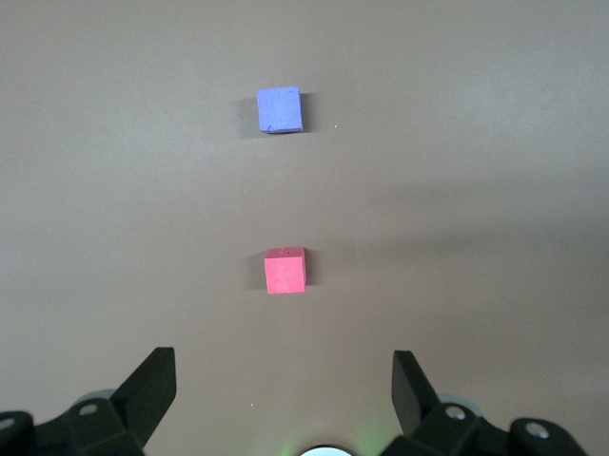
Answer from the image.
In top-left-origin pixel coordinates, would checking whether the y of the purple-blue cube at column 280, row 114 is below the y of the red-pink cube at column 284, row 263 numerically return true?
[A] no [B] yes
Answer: B
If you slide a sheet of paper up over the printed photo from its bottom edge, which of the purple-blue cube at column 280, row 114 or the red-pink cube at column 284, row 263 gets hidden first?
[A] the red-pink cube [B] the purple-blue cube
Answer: A
